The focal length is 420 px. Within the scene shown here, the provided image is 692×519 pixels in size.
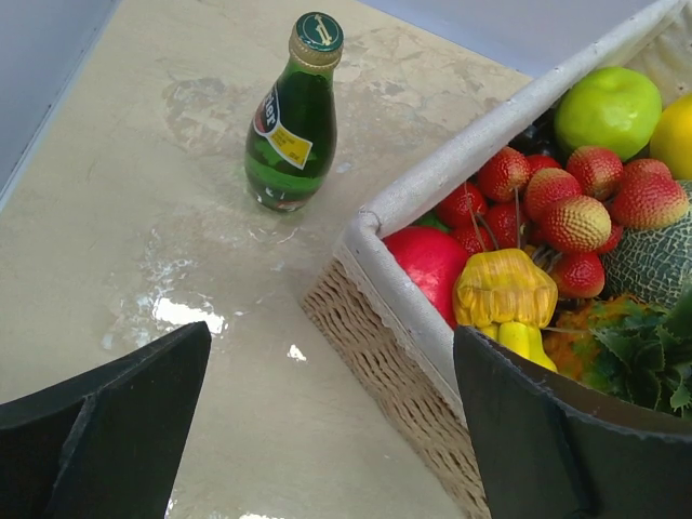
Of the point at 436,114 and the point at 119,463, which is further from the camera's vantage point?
the point at 436,114

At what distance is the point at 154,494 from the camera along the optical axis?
0.11 m

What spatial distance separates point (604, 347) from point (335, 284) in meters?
0.17

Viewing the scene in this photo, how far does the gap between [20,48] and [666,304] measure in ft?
1.76

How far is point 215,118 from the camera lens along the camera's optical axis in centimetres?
38.8

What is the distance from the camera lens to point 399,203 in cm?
20.5

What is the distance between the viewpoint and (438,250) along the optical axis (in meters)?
0.26

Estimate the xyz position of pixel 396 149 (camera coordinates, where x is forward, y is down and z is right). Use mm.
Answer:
(430, -115, 44)

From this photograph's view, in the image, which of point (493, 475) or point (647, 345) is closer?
point (493, 475)

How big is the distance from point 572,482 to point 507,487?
32 mm

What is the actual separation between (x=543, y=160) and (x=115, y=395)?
1.019ft

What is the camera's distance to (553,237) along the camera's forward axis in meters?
0.26

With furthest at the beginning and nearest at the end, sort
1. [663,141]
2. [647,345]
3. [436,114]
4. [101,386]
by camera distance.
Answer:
[436,114], [663,141], [647,345], [101,386]

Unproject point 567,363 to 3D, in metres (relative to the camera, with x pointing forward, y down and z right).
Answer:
(0.283, 0.068, 0.145)

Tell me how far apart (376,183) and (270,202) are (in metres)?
0.12

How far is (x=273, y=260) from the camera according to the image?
14.49 inches

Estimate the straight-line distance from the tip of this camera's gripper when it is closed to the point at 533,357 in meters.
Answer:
0.14

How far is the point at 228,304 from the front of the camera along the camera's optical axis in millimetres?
349

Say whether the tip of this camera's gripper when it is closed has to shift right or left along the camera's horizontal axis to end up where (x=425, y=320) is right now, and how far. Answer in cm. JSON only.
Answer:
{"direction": "right", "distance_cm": 4.2}

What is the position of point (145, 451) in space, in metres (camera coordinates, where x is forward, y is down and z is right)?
(0.101, 0.046, -0.050)

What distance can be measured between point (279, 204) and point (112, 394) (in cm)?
27.5

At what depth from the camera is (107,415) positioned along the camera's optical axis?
0.09m

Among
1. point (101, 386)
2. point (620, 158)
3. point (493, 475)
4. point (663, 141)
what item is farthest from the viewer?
point (663, 141)

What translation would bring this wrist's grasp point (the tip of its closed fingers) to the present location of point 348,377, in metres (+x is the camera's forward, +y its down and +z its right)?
(0.210, 0.073, 0.005)

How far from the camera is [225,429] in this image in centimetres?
32.5

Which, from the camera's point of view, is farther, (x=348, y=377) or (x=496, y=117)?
(x=348, y=377)

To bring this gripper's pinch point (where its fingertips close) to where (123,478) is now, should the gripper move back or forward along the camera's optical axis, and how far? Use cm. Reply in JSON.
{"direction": "back", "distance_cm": 5.7}
